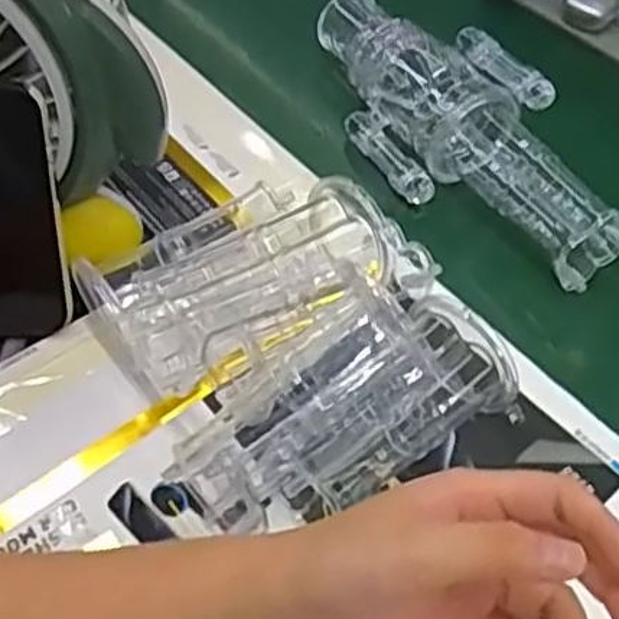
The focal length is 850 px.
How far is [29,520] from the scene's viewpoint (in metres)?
0.443

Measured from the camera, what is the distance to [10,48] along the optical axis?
424 mm

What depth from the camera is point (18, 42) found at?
0.421 meters

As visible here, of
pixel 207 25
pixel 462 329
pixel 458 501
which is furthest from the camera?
pixel 207 25

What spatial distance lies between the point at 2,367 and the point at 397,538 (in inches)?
11.03

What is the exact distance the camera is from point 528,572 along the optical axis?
0.305 metres

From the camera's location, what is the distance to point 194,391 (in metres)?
0.477

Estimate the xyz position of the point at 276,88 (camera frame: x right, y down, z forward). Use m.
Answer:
(-0.053, -0.357, 1.340)

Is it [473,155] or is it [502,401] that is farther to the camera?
[473,155]

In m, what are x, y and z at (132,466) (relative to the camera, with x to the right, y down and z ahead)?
(-0.092, 0.079, 0.461)

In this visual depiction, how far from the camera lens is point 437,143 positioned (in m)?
0.592

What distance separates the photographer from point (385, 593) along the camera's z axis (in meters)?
0.314

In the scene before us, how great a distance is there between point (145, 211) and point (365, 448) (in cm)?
23.3

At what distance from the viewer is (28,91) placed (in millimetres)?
427

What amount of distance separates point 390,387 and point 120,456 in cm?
14.8

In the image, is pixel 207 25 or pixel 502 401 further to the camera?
pixel 207 25

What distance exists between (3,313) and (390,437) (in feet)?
1.055

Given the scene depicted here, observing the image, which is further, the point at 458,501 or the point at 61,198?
the point at 61,198

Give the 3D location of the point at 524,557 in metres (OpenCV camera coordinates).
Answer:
(0.074, 0.084, 0.305)

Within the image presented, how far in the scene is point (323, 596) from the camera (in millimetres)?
319

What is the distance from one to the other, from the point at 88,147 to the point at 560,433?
1.030ft

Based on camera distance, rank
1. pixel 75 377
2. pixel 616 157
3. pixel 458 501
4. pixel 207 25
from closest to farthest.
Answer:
pixel 458 501 < pixel 75 377 < pixel 616 157 < pixel 207 25

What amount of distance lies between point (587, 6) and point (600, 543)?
54.0 cm
